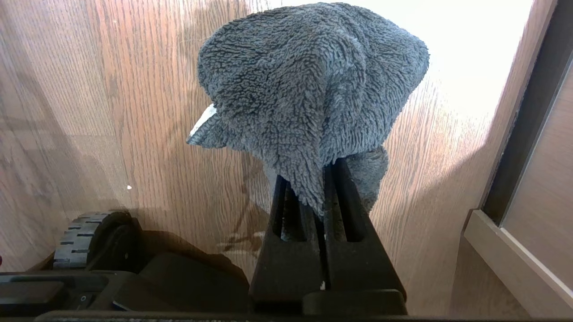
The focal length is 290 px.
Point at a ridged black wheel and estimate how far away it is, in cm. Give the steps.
Position in the image: (82, 239)
Endpoints: (72, 221), (98, 248)
Span in pixels = sqrt((98 - 72)**2 + (248 - 221)**2) = 37 px
Physical span ~ 6.2 cm
Distance = focal length * physical span / span in pixels = 290 * 6.2 / 37 = 48.6 cm
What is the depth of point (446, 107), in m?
0.48
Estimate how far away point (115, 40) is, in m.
0.42
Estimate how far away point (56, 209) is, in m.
0.55
